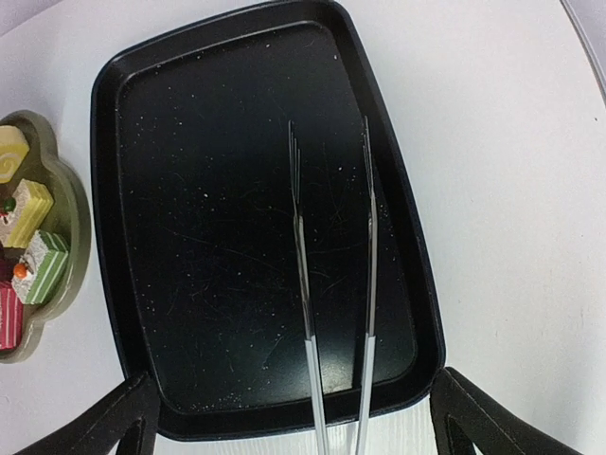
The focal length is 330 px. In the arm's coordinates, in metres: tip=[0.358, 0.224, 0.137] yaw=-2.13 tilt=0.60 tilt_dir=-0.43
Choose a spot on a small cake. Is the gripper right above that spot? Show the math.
Small cake: pixel (41, 267)
Going straight down, the gripper lands at: (311, 324)
Gap right in the image: about -0.226 m
Gap up in the image: about 0.039 m
Image right, in the arm's axes = (cos(yaw), sin(yaw)) = (cos(-2.13), sin(-2.13)) = (-0.531, -0.848)
Image up, in the arm's axes = (-sin(yaw), cos(yaw)) = (0.848, -0.531)
Move = gap right * image right + gap up * image up = -0.226 * (-0.531, -0.848) + 0.039 * (0.848, -0.531) = (0.153, 0.171) m
Target = tip + move = (0.358, 0.224) + (0.153, 0.171) = (0.511, 0.395) m
Distance to move = sqrt(0.153^2 + 0.171^2) = 0.229 m
Lined up (within 0.02 m)? 0.229 >= 0.02, so no
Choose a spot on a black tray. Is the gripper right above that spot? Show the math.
Black tray: pixel (194, 106)
Going straight down, the gripper lands at: (311, 324)
Gap right in the image: about -0.095 m
Gap up in the image: about 0.179 m
Image right, in the arm's axes = (cos(yaw), sin(yaw)) = (cos(-2.13), sin(-2.13)) = (-0.531, -0.848)
Image up, in the arm's axes = (-sin(yaw), cos(yaw)) = (0.848, -0.531)
Move = gap right * image right + gap up * image up = -0.095 * (-0.531, -0.848) + 0.179 * (0.848, -0.531) = (0.202, -0.014) m
Target = tip + move = (0.358, 0.224) + (0.202, -0.014) = (0.560, 0.210) m
Distance to move = sqrt(0.202^2 + (-0.014)^2) = 0.202 m
Lined up (within 0.02 m)? 0.202 >= 0.02, so no
